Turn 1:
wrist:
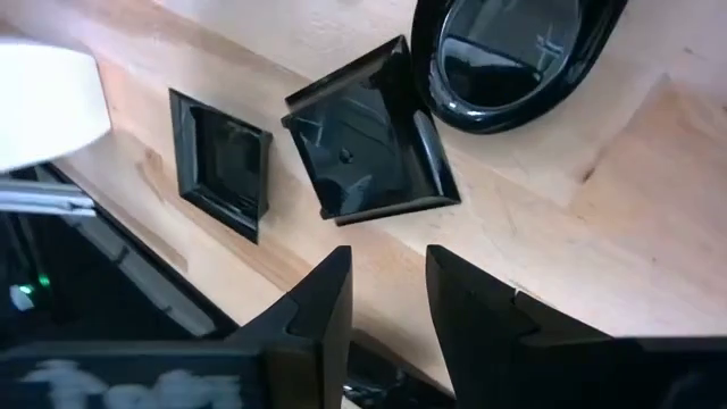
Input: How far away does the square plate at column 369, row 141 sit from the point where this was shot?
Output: ~13.8 cm
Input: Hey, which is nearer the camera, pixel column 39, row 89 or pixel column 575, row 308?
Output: Pixel column 575, row 308
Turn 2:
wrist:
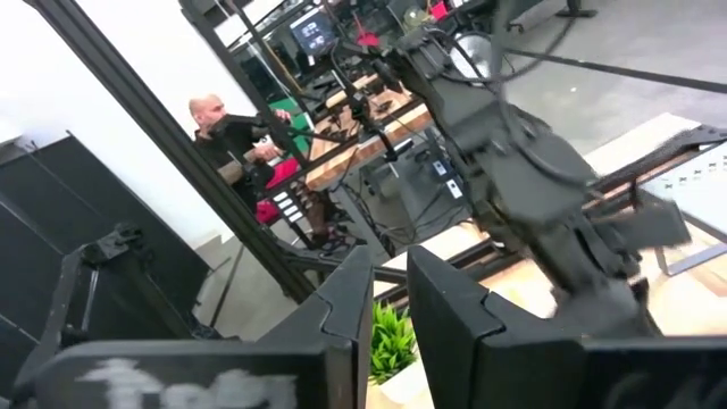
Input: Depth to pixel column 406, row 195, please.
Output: ~233.3 cm
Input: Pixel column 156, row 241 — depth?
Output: ~331.8 cm
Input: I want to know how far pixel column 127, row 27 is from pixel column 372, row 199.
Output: ~256.3 cm
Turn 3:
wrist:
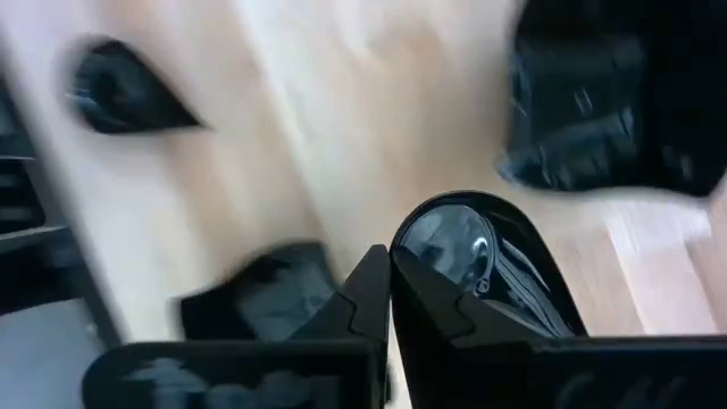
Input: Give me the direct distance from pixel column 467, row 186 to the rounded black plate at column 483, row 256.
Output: ~8.1 cm
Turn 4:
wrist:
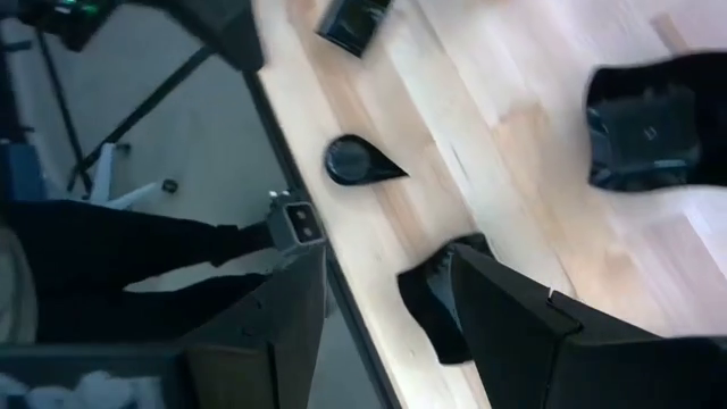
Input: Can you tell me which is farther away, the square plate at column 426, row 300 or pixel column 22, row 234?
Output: Pixel column 22, row 234
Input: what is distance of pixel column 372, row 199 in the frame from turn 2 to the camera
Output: ~298.2 cm
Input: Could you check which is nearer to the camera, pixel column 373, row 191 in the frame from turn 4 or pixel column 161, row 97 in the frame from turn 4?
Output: Pixel column 373, row 191 in the frame from turn 4
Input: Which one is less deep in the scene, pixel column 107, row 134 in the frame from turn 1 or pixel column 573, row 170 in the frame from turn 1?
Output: Pixel column 573, row 170 in the frame from turn 1
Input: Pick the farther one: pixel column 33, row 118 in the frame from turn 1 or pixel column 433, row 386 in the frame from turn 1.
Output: Pixel column 33, row 118 in the frame from turn 1
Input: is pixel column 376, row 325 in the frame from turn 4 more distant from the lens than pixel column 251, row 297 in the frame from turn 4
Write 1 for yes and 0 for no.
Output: 1
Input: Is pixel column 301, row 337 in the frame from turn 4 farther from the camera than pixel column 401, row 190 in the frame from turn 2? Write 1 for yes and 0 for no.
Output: 0
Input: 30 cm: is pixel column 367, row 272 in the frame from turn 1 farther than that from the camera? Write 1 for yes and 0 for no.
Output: 0
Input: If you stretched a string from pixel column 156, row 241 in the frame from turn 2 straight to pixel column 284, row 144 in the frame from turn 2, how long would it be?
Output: ~222.7 cm
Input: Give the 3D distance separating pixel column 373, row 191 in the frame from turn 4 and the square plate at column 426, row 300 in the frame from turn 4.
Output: ~11.5 cm
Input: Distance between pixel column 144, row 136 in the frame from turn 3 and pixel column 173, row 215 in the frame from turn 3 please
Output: ~4.7 cm
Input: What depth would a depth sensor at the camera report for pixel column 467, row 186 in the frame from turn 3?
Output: ~18.7 cm
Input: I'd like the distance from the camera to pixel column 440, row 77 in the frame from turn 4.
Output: ~33.3 cm
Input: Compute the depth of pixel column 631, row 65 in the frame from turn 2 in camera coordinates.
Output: ~254.1 cm
